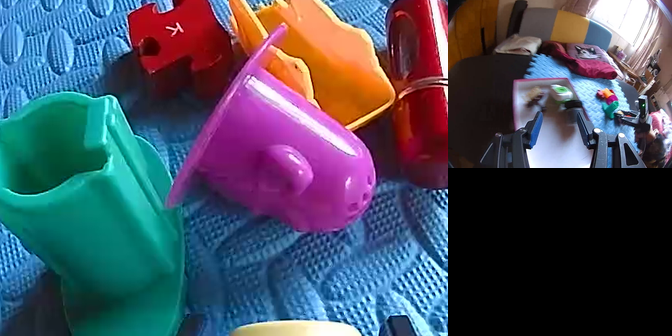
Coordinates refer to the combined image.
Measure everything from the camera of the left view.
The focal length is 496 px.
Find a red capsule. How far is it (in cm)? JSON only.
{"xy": [430, 89], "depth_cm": 13.9}
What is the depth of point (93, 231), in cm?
10.0
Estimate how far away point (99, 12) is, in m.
0.20
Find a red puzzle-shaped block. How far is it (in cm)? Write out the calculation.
Location: (177, 37)
Endpoints: (141, 69), (227, 29)
Size in the image = sqrt((227 - 141)^2 + (69 - 29)^2) = 95 px
Actual size ≈ 3.2 cm
Distance from the camera = focal length * actual size / size in the image = 496 * 3.2 / 95 = 16.7 cm
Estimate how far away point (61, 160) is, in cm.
10.2
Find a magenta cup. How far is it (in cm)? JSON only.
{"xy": [286, 147], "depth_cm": 11.7}
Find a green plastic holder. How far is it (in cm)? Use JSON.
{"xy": [88, 216], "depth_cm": 9.5}
